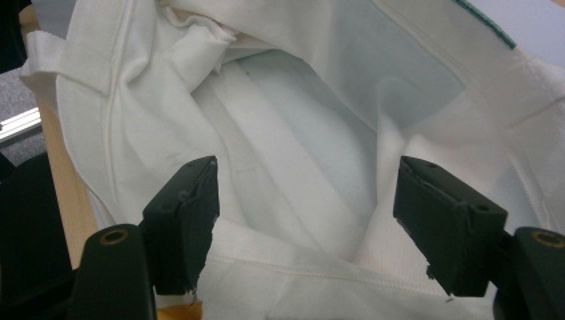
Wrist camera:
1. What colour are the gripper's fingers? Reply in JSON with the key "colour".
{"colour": "black"}
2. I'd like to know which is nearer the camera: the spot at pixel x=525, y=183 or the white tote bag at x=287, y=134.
the spot at pixel x=525, y=183
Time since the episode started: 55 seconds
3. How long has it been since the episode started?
It has been 55 seconds since the episode started.
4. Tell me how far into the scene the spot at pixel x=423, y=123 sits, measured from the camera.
199 mm
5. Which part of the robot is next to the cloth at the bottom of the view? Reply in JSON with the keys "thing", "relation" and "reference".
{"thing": "gripper fingers", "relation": "next to", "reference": "cloth"}
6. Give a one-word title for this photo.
Fabric
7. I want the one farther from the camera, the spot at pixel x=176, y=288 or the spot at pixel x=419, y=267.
the spot at pixel x=419, y=267
